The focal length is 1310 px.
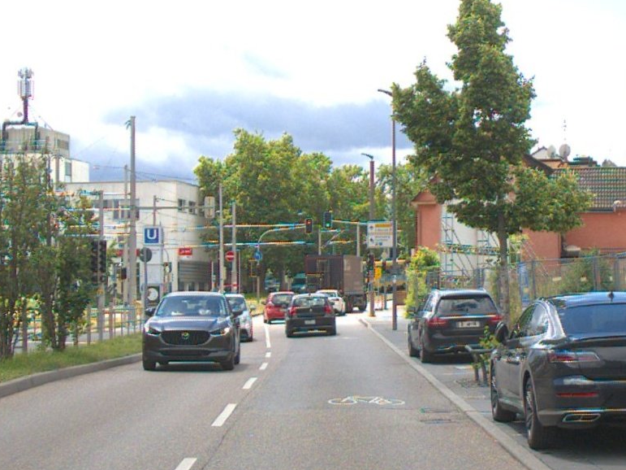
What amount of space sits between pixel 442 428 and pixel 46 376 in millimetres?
7638

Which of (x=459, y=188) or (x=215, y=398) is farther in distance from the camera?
(x=459, y=188)

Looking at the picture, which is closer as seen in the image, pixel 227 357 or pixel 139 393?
pixel 139 393

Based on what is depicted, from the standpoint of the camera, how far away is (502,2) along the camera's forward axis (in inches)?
812

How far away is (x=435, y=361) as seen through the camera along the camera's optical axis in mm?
26904

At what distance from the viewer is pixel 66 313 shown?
88.0ft

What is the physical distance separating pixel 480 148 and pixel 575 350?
9.61m

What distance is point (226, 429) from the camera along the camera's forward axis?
14583mm

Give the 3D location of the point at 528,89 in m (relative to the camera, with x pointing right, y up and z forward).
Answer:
(3.44, 2.19, 20.83)

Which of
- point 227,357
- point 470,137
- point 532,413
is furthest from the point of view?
point 227,357

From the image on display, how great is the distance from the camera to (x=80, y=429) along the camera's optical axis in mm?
14206

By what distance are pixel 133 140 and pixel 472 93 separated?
162 ft

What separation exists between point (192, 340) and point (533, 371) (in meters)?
14.1

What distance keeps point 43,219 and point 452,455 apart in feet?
40.1

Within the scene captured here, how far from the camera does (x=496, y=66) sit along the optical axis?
65.1ft

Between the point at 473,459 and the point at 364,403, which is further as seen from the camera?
the point at 364,403

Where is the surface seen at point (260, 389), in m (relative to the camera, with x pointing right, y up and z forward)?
(-0.82, -2.30, 20.52)

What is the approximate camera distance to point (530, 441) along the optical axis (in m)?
13.0

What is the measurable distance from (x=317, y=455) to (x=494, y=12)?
10.2 metres

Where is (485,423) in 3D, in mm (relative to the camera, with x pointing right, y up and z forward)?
(1982, -2063, 14982)

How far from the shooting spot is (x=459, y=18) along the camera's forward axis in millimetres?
20978

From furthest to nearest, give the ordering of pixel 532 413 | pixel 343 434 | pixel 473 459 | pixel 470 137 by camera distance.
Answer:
pixel 470 137 > pixel 343 434 > pixel 532 413 > pixel 473 459

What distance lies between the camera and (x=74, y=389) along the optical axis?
62.9 feet
